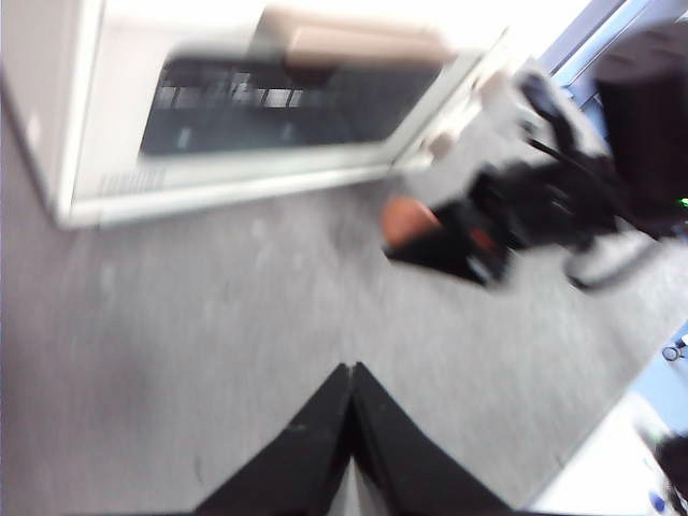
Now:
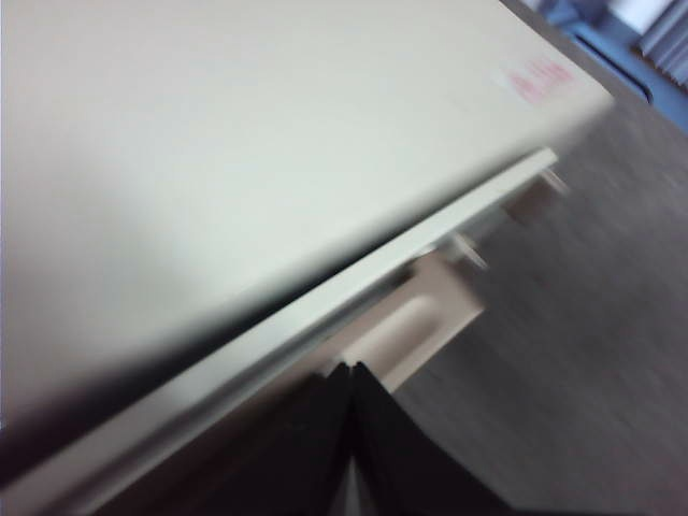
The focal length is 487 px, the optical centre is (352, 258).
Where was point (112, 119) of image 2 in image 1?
out of view
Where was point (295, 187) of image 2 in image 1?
out of view
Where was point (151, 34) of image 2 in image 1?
out of view
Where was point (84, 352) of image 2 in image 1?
out of view
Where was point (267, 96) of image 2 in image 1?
out of view
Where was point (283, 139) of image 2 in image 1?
out of view
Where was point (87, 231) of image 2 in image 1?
out of view
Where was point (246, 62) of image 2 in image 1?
out of view
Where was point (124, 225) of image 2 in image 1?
out of view
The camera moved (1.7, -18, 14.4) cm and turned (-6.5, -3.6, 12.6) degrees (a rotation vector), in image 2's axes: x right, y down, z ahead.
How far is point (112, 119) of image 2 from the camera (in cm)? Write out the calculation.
In image 1: out of view, so can't triangulate
Depth: about 12.9 cm
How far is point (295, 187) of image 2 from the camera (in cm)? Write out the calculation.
In image 1: out of view, so can't triangulate
Depth: about 13.6 cm
